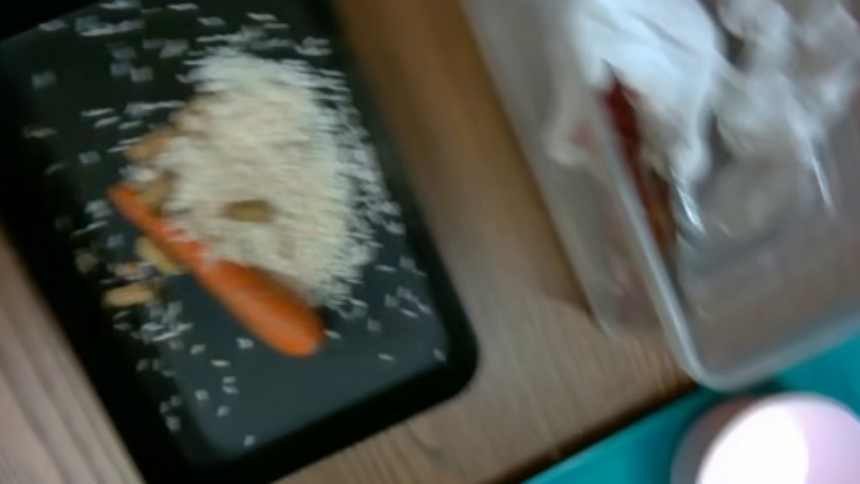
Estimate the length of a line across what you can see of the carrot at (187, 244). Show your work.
True size ≈ 13.3 cm
Edge pixels: (115, 187), (318, 349)
Size in pixels = √((318 - 115)² + (349 - 187)²) = 260 px
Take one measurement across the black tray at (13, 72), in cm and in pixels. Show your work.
True size ≈ 20.0 cm
Edge pixels: (30, 271), (373, 111)
Size in pixels = √((373 - 30)² + (271 - 111)²) = 378 px
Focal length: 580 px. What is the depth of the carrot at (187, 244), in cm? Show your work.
Distance from the camera = focal length × true size / size in pixels = 580 × 13.3 / 260 = 29.7 cm
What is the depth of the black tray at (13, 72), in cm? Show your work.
Distance from the camera = focal length × true size / size in pixels = 580 × 20.0 / 378 = 30.7 cm
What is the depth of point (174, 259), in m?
0.309
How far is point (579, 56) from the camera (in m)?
0.289
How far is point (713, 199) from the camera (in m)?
0.323
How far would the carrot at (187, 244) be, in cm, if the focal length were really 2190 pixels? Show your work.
Distance from the camera = focal length × true size / size in pixels = 2190 × 13.3 / 260 = 112.0 cm
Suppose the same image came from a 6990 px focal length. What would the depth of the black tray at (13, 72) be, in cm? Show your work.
Distance from the camera = focal length × true size / size in pixels = 6990 × 20.0 / 378 = 369.8 cm
